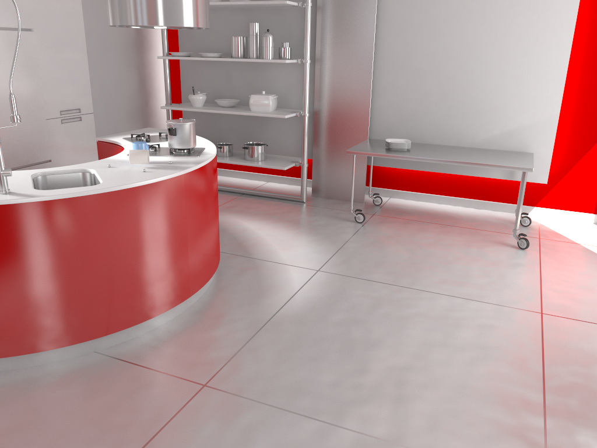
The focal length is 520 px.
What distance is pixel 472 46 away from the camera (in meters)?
4.68

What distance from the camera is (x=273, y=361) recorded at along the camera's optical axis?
105 inches

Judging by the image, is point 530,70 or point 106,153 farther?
point 530,70

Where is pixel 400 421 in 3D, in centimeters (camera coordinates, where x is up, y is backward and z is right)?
(-87, -227, 45)

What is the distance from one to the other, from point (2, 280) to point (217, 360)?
109cm

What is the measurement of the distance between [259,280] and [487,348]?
5.08ft

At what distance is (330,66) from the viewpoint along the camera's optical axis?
5.18m

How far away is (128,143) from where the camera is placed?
3.66 metres

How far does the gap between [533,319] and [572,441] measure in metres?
1.08

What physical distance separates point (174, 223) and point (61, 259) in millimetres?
636

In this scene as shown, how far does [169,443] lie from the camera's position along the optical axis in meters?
2.11

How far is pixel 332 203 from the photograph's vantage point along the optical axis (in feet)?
17.8

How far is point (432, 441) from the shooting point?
7.07 feet

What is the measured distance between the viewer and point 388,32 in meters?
4.93

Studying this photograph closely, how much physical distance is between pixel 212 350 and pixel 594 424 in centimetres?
184

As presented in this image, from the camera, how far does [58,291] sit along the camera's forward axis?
2509mm

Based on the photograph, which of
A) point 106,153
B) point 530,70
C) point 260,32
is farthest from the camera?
point 260,32

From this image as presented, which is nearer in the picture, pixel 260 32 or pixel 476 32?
pixel 476 32

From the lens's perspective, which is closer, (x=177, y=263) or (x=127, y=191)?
(x=127, y=191)

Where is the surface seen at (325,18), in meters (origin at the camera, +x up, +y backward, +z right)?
(2.01, -5.06, 0.26)

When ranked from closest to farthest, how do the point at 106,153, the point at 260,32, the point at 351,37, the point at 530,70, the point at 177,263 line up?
1. the point at 177,263
2. the point at 106,153
3. the point at 530,70
4. the point at 351,37
5. the point at 260,32

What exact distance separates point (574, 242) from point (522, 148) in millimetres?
958

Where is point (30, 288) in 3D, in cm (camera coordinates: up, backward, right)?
(-30, -244, -127)
